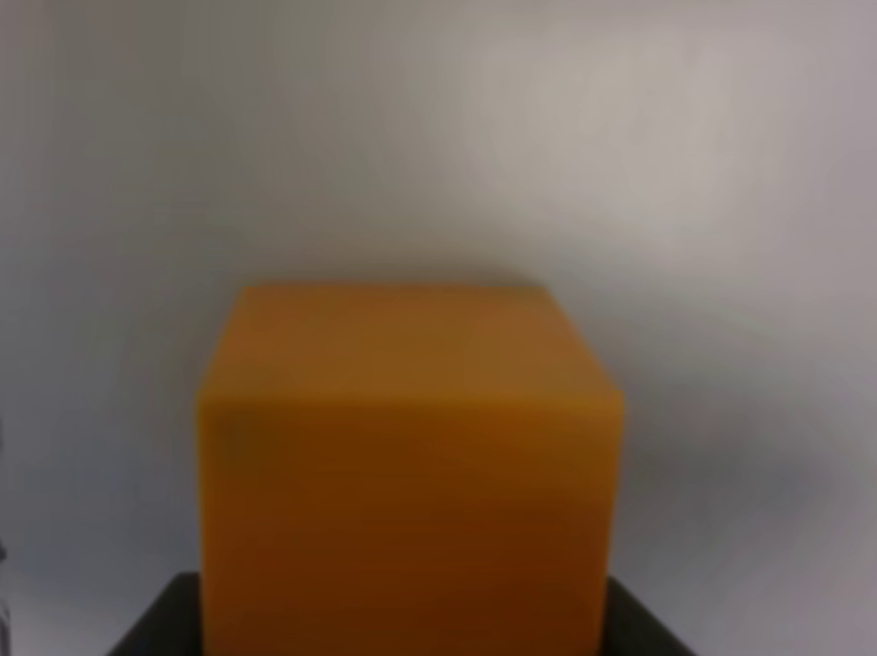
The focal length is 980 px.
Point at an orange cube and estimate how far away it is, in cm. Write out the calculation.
Location: (402, 528)
Endpoints: (201, 513), (611, 520)
Span in pixels = √((611 − 201)² + (520 − 513)²) = 410 px
Real span ≈ 4.0 cm
Distance from the camera = focal length × real span ÷ span in pixels = 980 × 4.0 ÷ 410 = 9.6 cm
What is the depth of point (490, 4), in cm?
12.8
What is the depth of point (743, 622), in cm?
15.6
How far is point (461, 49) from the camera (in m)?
0.130
